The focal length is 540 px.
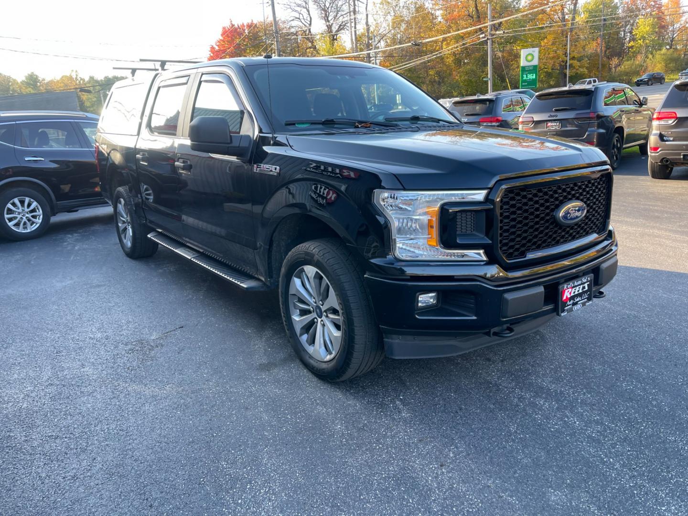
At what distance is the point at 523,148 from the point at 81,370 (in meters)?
3.21

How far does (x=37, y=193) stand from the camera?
8.20 meters

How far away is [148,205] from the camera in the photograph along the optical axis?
220 inches

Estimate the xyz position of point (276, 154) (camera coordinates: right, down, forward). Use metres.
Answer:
(-0.43, -0.66, 3.46)

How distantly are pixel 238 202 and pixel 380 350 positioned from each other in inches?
61.7

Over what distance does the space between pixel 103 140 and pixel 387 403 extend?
5.16 m

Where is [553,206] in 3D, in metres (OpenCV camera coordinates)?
(1.14, -0.28, 2.94)

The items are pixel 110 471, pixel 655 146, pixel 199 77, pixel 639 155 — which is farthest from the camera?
pixel 639 155

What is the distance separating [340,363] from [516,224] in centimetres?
125

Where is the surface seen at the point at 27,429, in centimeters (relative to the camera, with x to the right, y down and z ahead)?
(-177, 96, 303)

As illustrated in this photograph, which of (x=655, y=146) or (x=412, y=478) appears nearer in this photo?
(x=412, y=478)

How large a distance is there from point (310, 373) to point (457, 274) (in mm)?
1341

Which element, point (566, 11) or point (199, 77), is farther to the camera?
point (566, 11)

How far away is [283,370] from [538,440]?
1641mm

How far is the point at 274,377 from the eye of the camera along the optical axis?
11.5 ft

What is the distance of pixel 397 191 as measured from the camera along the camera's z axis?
8.82ft

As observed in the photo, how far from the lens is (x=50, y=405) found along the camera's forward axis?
129 inches

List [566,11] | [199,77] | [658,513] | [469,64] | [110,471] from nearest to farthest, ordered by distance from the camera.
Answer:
[658,513], [110,471], [199,77], [469,64], [566,11]

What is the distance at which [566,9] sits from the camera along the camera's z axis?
65.2 metres

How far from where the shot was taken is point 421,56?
175 ft

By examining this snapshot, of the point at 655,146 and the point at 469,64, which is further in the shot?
the point at 469,64

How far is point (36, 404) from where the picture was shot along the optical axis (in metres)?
3.29

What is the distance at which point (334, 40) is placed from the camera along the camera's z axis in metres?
55.8
